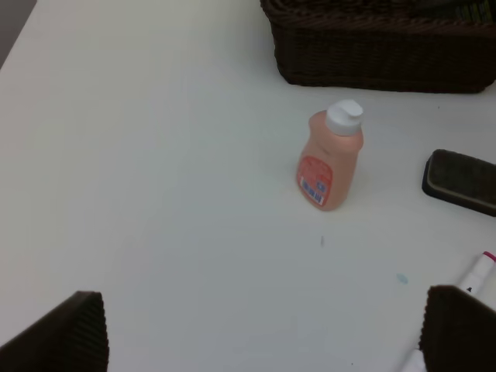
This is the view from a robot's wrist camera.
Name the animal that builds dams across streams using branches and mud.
The beaver
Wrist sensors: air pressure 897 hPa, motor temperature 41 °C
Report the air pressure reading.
897 hPa
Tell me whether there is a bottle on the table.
Yes, there is a bottle on the table.
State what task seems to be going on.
Possibly picking up a tabletop item
How big is the sideways gap from the hand to the eraser at (461, 180), and which way in centimetres?
right: 19.6 cm
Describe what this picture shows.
A small pinkish bottle with a white cap stands on a pale tabletop, with a dark woven basket behind it and a black object and a white stick-like item to the right.
